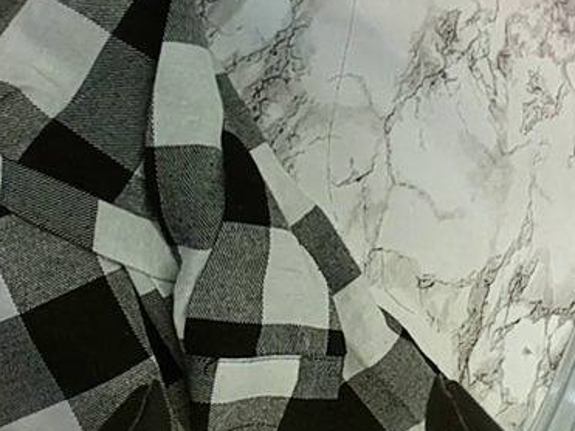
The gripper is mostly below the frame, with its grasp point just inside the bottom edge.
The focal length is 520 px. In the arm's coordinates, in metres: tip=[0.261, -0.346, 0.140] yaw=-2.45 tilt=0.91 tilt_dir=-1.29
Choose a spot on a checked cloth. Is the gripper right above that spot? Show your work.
Checked cloth: pixel (47, 222)
Spot straight below the gripper: (166, 371)
Error right in the picture ≈ -0.052 m
Error up in the picture ≈ 0.053 m
Picture right, in the arm's axes = (cos(yaw), sin(yaw)) = (cos(-2.45), sin(-2.45)) = (-0.770, -0.638)
Picture up, in the arm's axes = (-sin(yaw), cos(yaw)) = (0.638, -0.770)
Move = error right × picture right + error up × picture up = -0.052 × (-0.770, -0.638) + 0.053 × (0.638, -0.770) = (0.074, -0.008) m
Goal = tip + move = (0.261, -0.346) + (0.074, -0.008) = (0.335, -0.354) m
Distance to move = √(0.074² + (-0.008)²) = 0.074 m
Lined up (within 0.02 m)? 0.074 ≥ 0.02, so no
